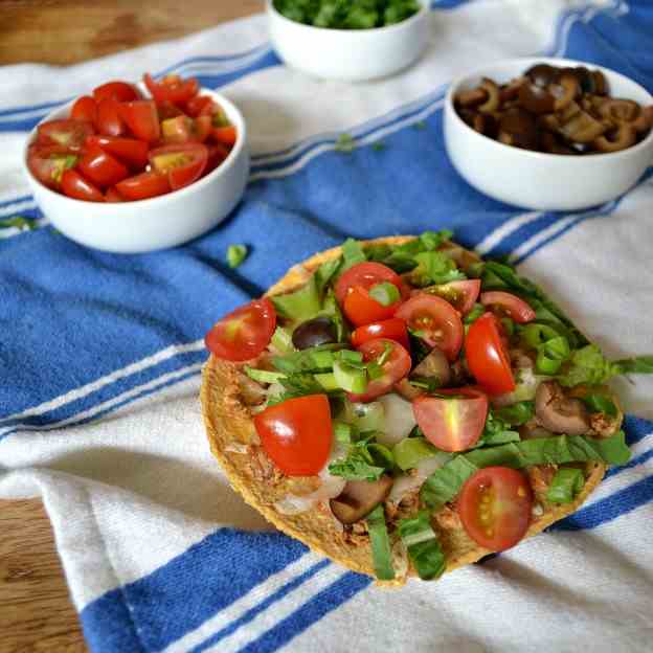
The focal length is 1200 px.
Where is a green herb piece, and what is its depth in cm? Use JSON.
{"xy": [520, 458], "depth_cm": 37.1}
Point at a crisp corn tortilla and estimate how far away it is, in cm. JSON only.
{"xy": [320, 522], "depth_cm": 36.6}
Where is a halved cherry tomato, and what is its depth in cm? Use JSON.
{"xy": [496, 507], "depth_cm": 35.8}
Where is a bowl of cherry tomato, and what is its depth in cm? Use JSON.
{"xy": [138, 164], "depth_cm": 47.9}
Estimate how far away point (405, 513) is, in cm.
36.8
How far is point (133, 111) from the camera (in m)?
0.481
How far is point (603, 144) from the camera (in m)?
0.484
